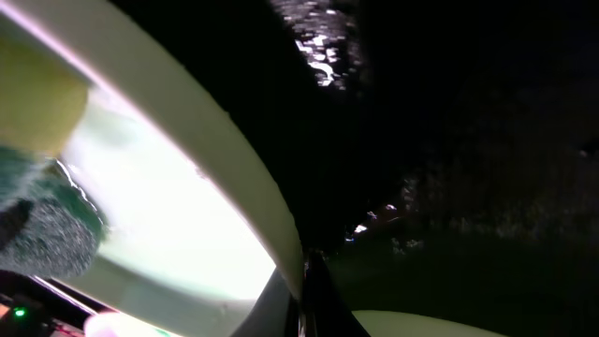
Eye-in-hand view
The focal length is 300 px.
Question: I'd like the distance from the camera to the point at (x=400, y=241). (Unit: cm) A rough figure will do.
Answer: 9 cm.

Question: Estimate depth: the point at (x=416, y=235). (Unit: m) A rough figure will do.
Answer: 0.09 m.

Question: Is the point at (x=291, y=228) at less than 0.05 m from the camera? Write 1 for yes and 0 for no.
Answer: 0

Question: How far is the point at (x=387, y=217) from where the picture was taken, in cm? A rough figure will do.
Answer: 9 cm.

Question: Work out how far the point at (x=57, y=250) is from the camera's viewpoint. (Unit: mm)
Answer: 111 mm.

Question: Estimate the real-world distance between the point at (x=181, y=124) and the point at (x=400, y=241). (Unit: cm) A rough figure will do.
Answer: 7 cm.

